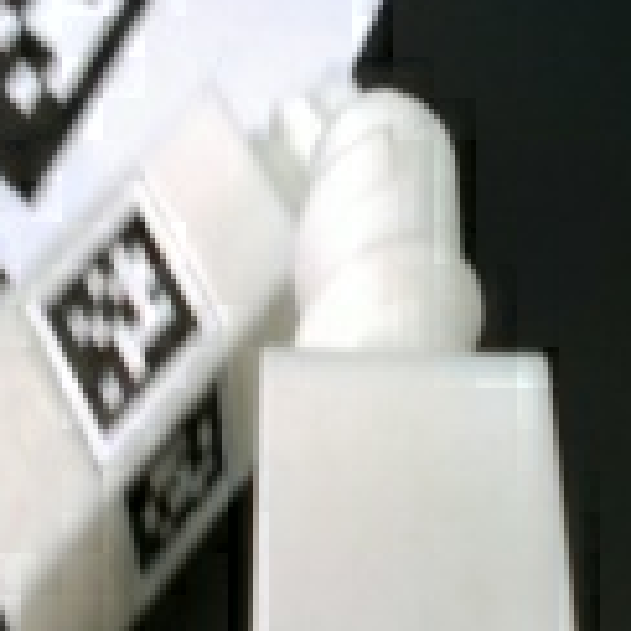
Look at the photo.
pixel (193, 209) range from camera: 15.1 centimeters.
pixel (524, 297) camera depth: 18.5 centimeters.
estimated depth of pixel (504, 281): 18.7 centimeters.
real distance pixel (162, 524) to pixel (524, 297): 8.7 centimeters.
